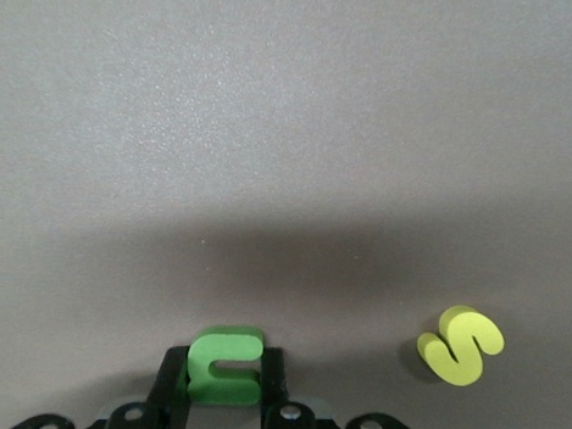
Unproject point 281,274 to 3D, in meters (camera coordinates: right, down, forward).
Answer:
(-0.002, 0.020, 0.156)

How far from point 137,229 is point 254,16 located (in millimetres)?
78

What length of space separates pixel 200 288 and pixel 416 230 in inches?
2.87

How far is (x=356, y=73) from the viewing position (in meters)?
0.152

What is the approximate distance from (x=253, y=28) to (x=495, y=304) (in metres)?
0.120

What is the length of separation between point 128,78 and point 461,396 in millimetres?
152

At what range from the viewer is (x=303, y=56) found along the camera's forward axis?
0.150 meters

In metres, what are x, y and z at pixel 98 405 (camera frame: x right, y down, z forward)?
(-0.063, 0.064, 0.155)

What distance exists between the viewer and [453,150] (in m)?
0.156

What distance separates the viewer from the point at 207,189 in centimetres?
15.2

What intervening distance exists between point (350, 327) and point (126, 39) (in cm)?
11.8

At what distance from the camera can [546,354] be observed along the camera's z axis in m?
0.165

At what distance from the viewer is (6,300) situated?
0.149 m

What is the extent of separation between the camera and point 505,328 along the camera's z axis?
6.42 inches

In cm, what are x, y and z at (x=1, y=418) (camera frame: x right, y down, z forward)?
(-9.5, 6.8, 15.2)

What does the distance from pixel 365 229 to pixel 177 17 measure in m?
0.091

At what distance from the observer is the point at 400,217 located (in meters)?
0.157

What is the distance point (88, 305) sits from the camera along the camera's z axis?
152 millimetres
